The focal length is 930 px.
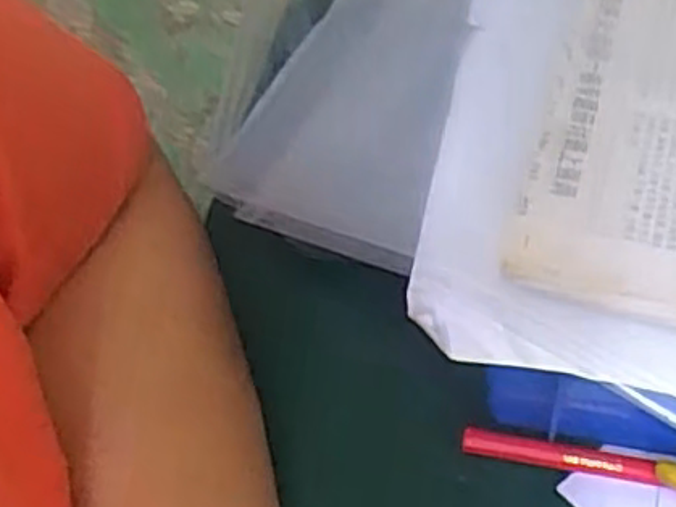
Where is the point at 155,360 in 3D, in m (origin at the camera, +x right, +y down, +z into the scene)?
(-0.055, 0.034, 0.303)

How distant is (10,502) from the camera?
0.243 meters

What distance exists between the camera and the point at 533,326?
257 mm

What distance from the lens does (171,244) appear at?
32.9 centimetres

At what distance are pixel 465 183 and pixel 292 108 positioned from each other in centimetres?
9.7

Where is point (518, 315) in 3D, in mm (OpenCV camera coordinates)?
(51, 17, 260)

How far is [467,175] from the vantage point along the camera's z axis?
0.295 metres

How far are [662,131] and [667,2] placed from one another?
0.194ft

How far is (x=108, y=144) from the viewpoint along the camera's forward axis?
1.054 ft

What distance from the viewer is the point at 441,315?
261 mm

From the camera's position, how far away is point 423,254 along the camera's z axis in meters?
0.277

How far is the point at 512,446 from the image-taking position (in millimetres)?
331

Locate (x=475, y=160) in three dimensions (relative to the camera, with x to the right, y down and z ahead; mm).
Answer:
(44, -30, 298)

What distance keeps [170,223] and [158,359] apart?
2.09 inches

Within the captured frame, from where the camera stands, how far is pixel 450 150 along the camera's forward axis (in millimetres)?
305
